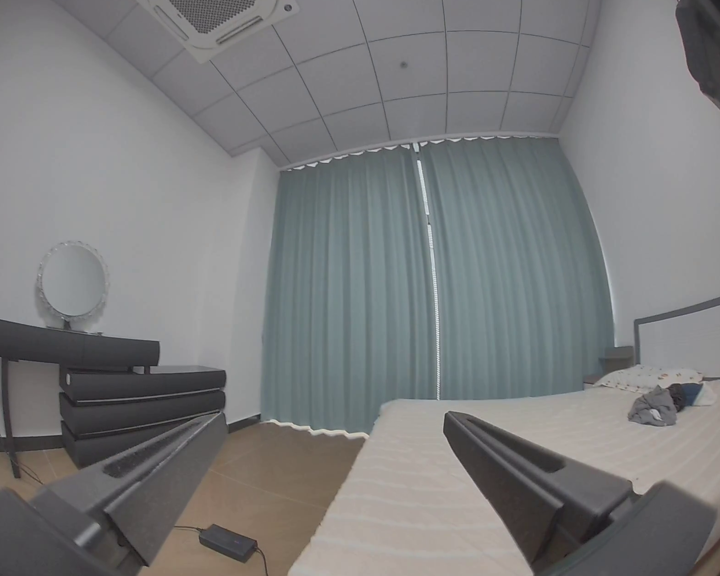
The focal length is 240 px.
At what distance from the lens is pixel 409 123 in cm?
214.0

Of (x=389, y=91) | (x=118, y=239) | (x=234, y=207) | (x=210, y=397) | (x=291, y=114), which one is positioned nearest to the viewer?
(x=118, y=239)

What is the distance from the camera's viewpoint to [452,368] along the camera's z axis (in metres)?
1.803

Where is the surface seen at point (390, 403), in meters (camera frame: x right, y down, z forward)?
(0.212, 0.751, 1.446)

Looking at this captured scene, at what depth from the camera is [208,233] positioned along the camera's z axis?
2.103 metres

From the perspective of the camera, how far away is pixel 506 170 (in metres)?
2.077

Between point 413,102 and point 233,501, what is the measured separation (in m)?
3.173

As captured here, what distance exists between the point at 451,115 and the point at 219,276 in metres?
2.763

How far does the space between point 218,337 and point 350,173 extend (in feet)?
7.094

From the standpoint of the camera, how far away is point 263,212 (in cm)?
242.3

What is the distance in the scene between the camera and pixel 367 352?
6.552 ft

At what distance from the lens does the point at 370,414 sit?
1.862m

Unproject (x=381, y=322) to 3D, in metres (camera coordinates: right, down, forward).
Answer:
(0.183, 0.294, 2.034)

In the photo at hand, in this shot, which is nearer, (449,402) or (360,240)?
(449,402)

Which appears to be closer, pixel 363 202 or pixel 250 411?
pixel 250 411

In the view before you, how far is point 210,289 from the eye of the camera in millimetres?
2018

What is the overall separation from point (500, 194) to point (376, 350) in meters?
1.861

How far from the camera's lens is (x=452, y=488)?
1.449 feet

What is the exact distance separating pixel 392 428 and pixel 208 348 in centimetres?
179.5

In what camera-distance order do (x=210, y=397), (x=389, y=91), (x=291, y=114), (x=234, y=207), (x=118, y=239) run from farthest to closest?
(x=234, y=207)
(x=291, y=114)
(x=389, y=91)
(x=210, y=397)
(x=118, y=239)

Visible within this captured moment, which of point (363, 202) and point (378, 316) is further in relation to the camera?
point (363, 202)

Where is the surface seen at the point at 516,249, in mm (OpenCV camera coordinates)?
(1371, -342, 1893)

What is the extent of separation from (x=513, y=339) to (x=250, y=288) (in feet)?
7.824
